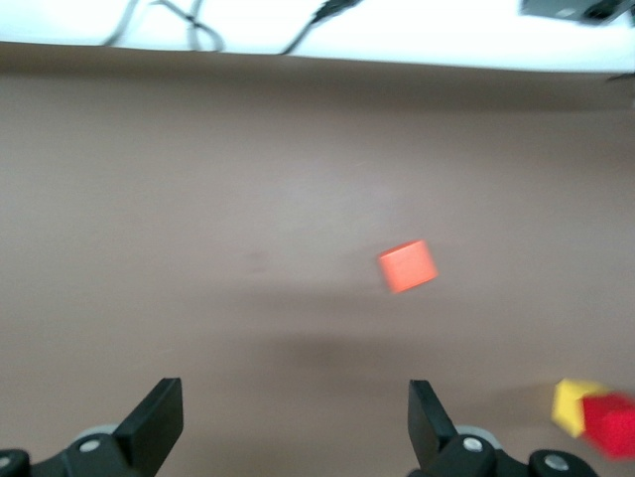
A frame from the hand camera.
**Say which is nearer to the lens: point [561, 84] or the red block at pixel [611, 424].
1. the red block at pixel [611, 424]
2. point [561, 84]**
1

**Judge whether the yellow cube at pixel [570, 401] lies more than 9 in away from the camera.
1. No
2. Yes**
2

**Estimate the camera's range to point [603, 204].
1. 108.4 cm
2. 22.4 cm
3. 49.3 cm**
3

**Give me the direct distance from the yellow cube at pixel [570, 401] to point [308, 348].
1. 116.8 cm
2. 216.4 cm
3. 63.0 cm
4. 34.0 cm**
4

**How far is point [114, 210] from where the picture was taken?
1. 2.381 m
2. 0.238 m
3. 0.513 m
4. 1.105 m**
3

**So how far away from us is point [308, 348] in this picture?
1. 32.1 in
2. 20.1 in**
2

